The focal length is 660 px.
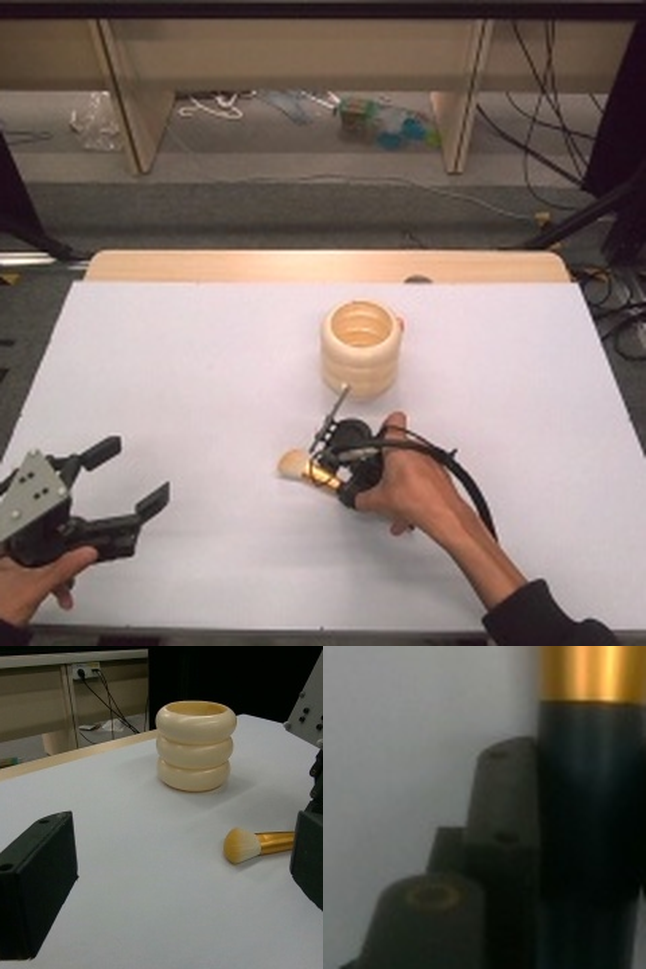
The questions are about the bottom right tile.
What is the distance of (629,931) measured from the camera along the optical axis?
0.092m

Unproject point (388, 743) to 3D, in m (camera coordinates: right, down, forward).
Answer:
(-0.017, -0.011, 0.117)

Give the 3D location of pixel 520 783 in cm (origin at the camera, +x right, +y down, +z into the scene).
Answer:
(0.5, -0.3, 8.3)

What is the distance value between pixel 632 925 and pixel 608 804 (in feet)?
0.061

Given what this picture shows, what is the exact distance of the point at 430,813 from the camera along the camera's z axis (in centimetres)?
11.9

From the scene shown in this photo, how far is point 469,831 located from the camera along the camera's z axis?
74 mm

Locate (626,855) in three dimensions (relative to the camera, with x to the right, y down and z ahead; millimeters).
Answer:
(19, 6, 89)

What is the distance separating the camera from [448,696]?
0.115 metres

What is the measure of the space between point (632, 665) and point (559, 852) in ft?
0.087

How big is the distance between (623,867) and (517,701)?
3.9 centimetres

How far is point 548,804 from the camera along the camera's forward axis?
0.289ft

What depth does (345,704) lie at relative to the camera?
0.116 metres

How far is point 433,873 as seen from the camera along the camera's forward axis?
0.238ft

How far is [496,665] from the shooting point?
0.113 metres

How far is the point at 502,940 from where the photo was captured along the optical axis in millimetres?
74

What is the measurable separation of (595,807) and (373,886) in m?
0.052
